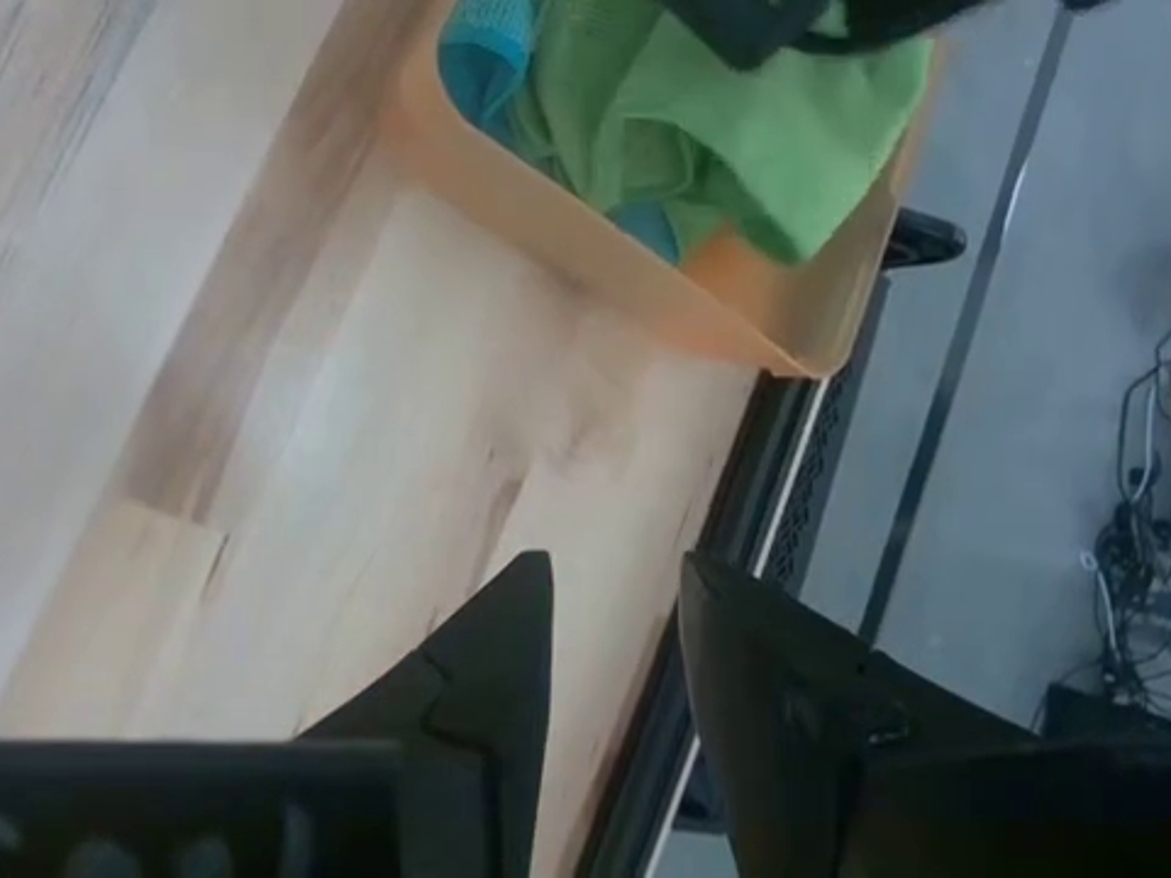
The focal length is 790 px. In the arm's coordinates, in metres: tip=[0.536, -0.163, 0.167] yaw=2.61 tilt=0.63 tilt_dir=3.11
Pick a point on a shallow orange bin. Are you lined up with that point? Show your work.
Shallow orange bin: pixel (767, 296)
Where the gripper would land if lowered vertically: (286, 464)
Error right in the picture ≈ 0.212 m
Error up in the picture ≈ 0.067 m
Picture right, in the arm's axes = (cos(yaw), sin(yaw)) = (cos(2.61), sin(2.61)) = (-0.862, 0.507)
Picture up, in the arm's axes = (-sin(yaw), cos(yaw)) = (-0.507, -0.862)
Move = error right · picture right + error up · picture up = 0.212 · (-0.862, 0.507) + 0.067 · (-0.507, -0.862) = (-0.217, 0.050) m
Target = tip + move = (0.536, -0.163) + (-0.217, 0.050) = (0.319, -0.113) m
Distance to move = √((-0.217)² + 0.050²) = 0.223 m
Lined up (within 0.02 m)? 0.223 ≥ 0.02, so no
